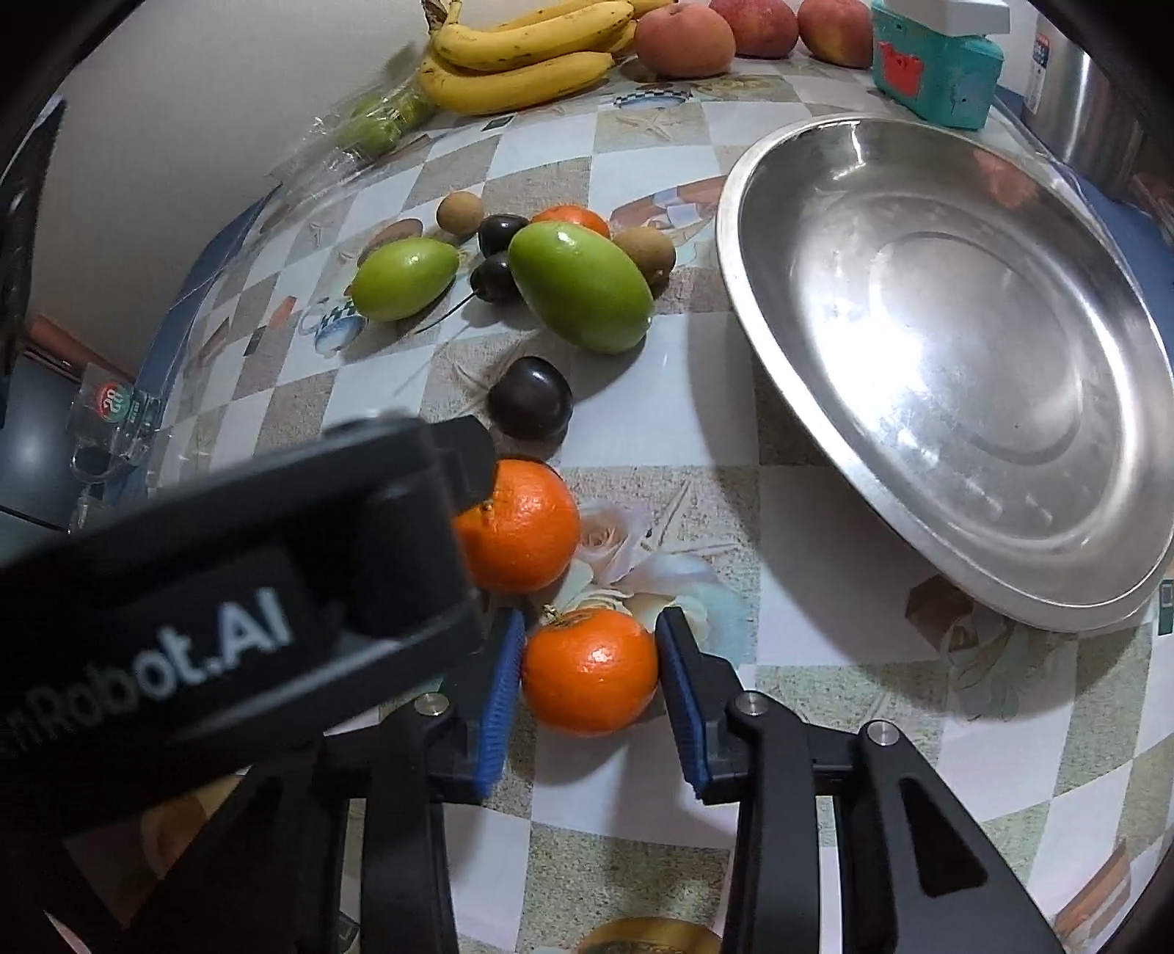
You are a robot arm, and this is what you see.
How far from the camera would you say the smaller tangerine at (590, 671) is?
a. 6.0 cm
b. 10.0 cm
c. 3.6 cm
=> b
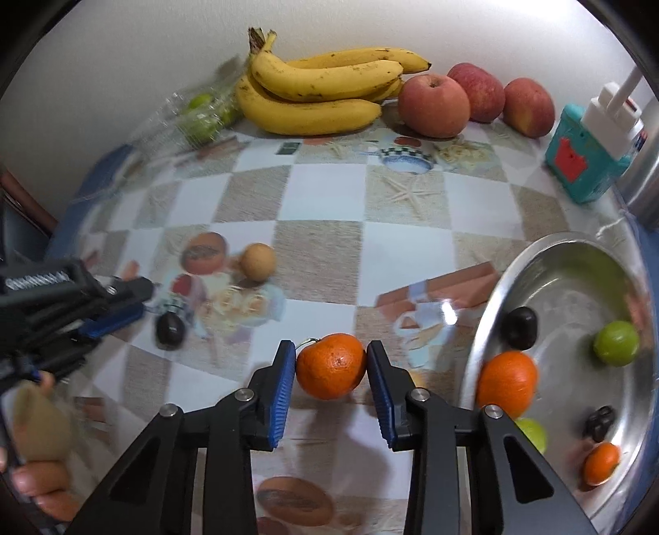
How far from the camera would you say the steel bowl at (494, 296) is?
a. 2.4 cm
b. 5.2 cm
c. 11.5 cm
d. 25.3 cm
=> c
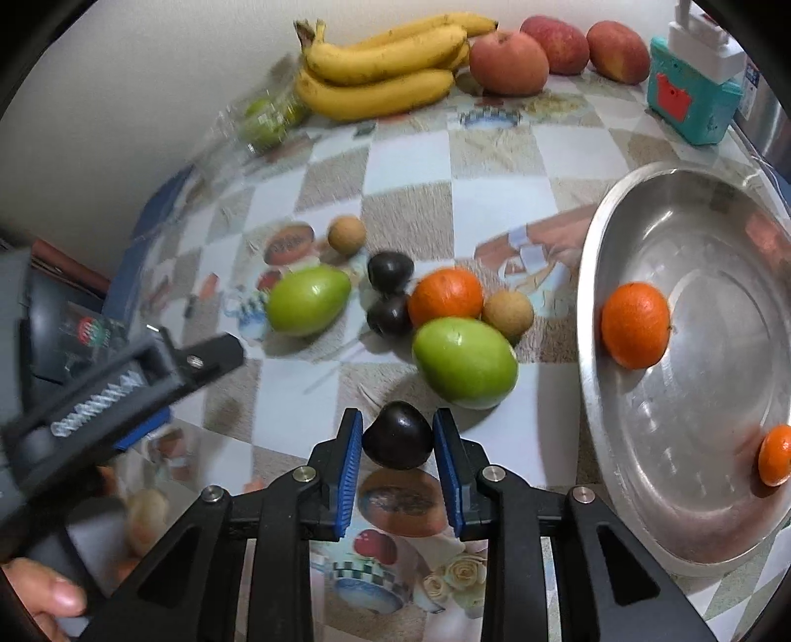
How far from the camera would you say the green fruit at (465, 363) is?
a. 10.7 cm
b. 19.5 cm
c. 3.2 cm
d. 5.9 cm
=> a
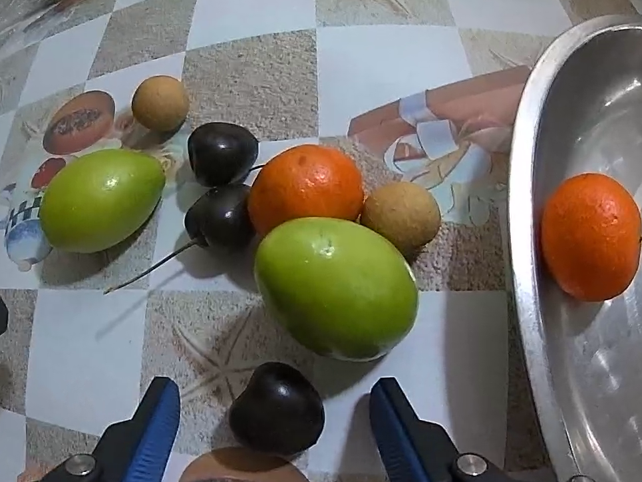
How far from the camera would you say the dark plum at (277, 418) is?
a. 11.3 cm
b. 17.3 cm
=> a
